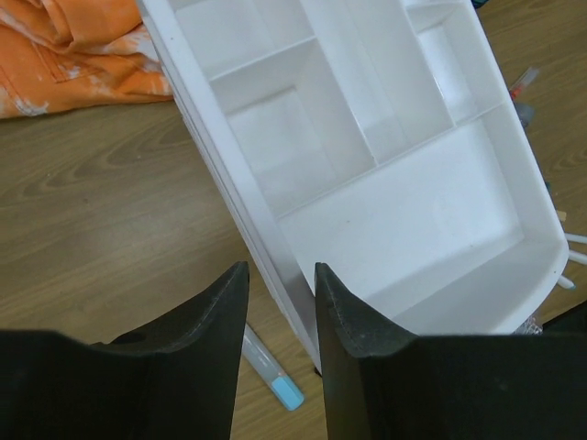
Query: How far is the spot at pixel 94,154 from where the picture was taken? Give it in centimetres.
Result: 37.3cm.
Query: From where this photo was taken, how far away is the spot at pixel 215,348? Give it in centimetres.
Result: 8.4cm.
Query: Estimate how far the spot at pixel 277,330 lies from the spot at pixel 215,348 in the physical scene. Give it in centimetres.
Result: 34.0cm.
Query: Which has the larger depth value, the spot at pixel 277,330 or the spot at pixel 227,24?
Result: The spot at pixel 277,330.
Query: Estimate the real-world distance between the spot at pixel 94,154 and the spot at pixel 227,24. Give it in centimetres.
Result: 25.4cm.
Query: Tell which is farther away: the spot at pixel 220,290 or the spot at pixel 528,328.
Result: The spot at pixel 528,328.
